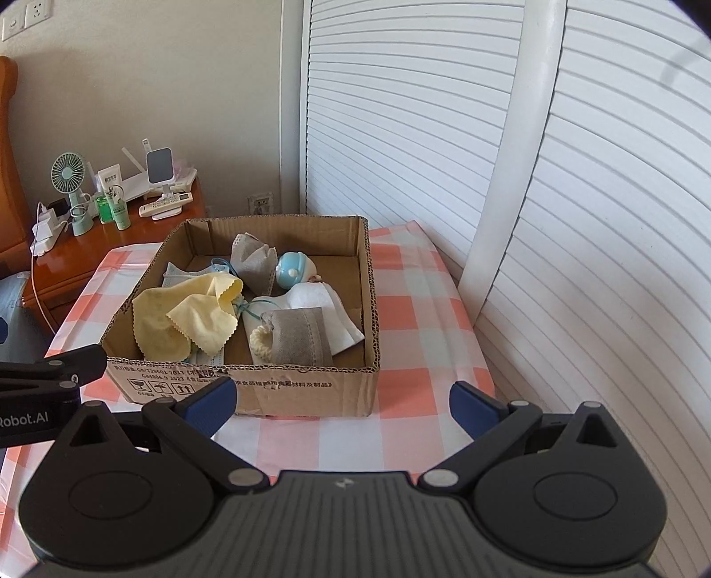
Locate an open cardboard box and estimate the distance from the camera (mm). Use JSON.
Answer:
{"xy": [284, 391], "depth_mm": 255}

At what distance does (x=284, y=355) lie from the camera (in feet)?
0.96

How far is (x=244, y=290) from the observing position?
0.39 m

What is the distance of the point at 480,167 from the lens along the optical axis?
39.8 cm

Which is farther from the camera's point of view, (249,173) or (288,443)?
(249,173)

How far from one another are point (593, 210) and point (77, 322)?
0.63 meters

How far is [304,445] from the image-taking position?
0.28 meters

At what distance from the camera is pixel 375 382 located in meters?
0.25

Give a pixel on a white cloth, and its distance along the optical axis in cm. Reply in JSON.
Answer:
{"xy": [326, 306], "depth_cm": 35.3}

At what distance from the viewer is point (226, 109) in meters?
0.80

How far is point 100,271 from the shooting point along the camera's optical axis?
438mm

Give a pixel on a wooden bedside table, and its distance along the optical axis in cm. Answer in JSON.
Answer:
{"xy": [116, 235], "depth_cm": 61.7}

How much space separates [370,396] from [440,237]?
1.140 feet

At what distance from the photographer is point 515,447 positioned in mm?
73

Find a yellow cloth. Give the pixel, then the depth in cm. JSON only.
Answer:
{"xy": [191, 318], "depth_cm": 31.0}

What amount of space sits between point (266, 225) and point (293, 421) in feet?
0.85

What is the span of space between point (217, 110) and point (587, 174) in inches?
36.83

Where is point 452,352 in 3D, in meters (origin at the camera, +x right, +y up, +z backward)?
(0.119, -0.054, -0.358)

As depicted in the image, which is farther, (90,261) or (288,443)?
(90,261)

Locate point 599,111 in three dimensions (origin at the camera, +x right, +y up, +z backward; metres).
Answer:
(0.227, 0.173, -0.193)
